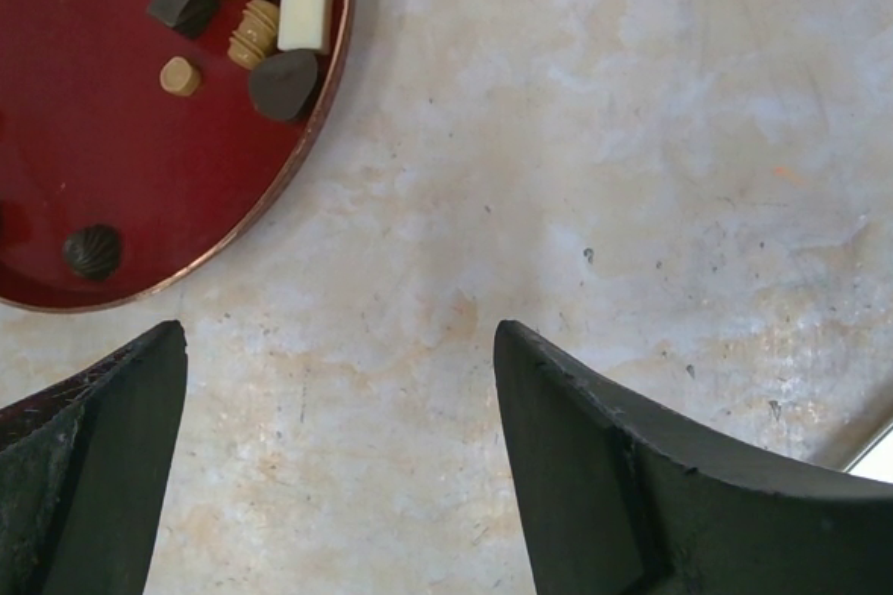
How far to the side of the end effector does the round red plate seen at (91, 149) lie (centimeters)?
13.6 left

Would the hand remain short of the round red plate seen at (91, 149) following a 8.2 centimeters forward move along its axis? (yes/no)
yes

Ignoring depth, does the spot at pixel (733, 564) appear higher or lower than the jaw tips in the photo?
lower

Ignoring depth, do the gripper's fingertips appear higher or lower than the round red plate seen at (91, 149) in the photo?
lower

